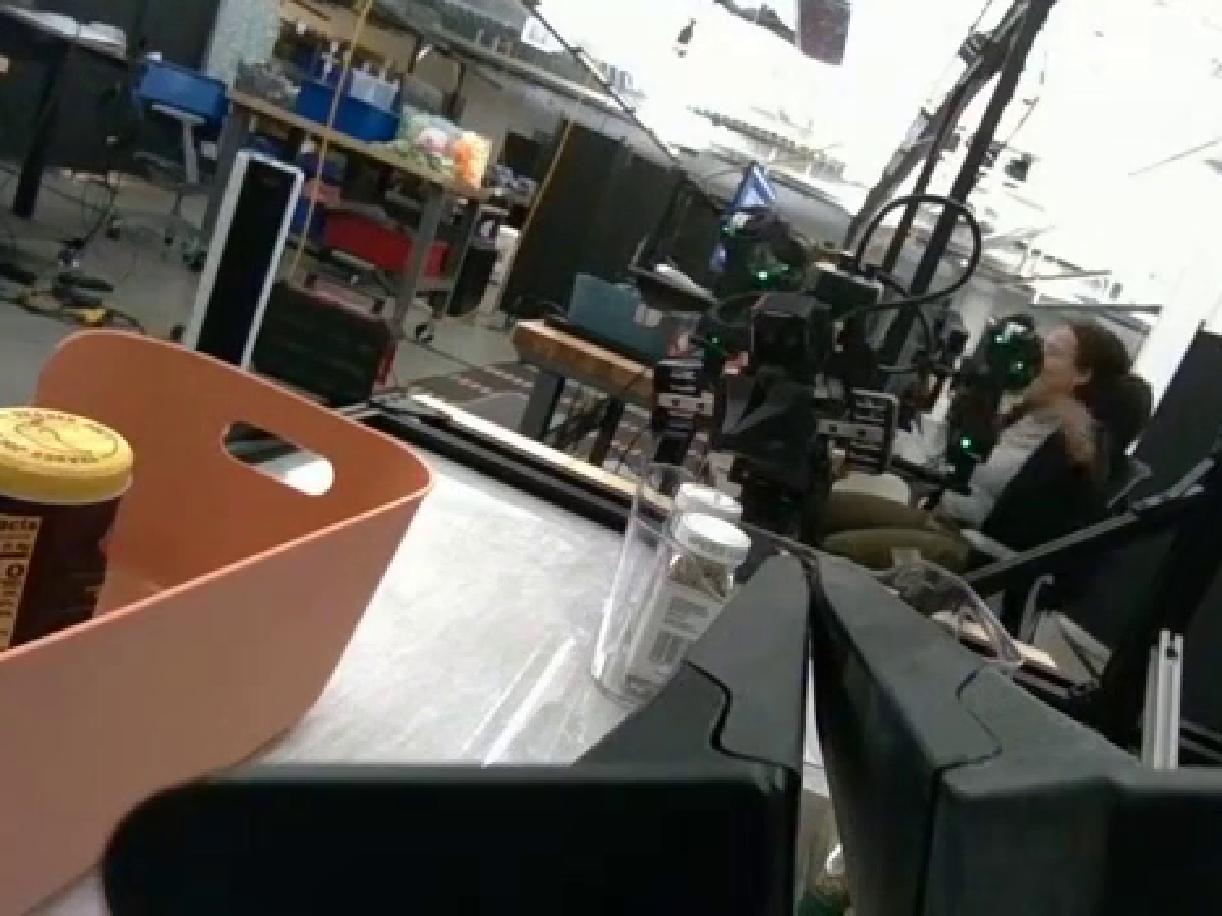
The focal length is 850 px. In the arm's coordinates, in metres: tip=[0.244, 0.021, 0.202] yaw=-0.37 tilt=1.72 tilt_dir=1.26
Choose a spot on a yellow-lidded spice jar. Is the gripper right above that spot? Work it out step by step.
Yellow-lidded spice jar: pixel (53, 456)
Where the gripper would land: below the picture
Error right in the picture ≈ -0.212 m
Error up in the picture ≈ 0.162 m
Picture right, in the arm's axes = (cos(yaw), sin(yaw)) = (cos(-0.37), sin(-0.37)) = (0.932, -0.362)
Picture up, in the arm's axes = (-sin(yaw), cos(yaw)) = (0.362, 0.932)
Move = error right × picture right + error up × picture up = -0.212 × (0.932, -0.362) + 0.162 × (0.362, 0.932) = (-0.139, 0.228) m
New position = tip + move = (0.244, 0.021) + (-0.139, 0.228) = (0.105, 0.249) m
Distance to move = √((-0.139)² + 0.228²) = 0.267 m
Lined up (within 0.02 m)? 0.267 ≥ 0.02, so no
